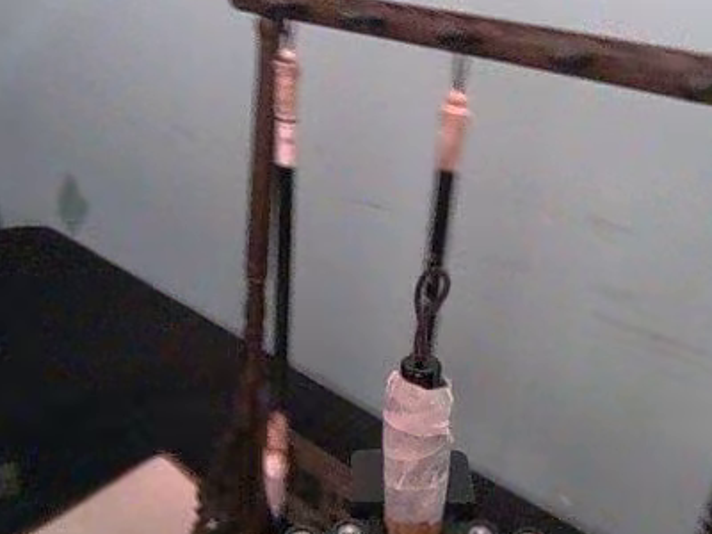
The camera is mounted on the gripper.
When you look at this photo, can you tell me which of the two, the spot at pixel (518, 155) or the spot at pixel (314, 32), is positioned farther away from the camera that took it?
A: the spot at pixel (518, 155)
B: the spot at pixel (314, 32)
B
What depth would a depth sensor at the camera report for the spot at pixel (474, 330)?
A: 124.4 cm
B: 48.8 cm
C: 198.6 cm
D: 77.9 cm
B
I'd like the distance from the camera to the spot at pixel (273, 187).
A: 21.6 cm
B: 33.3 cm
B
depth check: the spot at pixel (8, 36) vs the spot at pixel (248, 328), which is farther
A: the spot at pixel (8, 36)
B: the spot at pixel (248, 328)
A
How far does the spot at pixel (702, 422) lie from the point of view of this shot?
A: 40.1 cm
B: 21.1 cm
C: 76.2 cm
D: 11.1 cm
A
